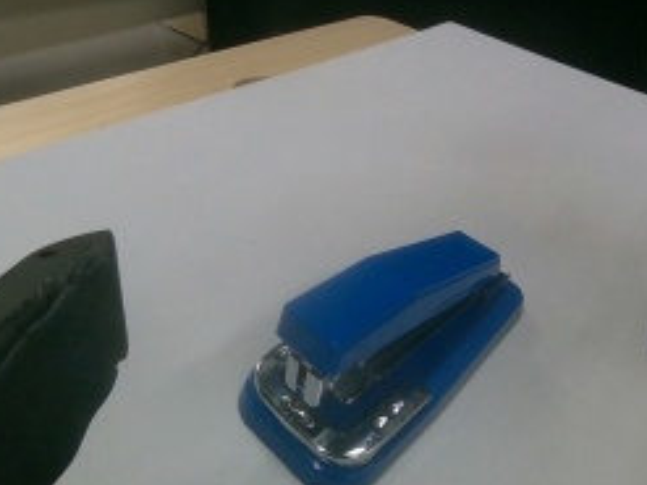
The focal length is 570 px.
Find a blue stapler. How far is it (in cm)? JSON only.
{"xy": [388, 334], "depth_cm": 18.5}
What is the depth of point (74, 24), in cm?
145.1
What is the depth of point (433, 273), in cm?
20.6
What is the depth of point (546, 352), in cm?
24.9
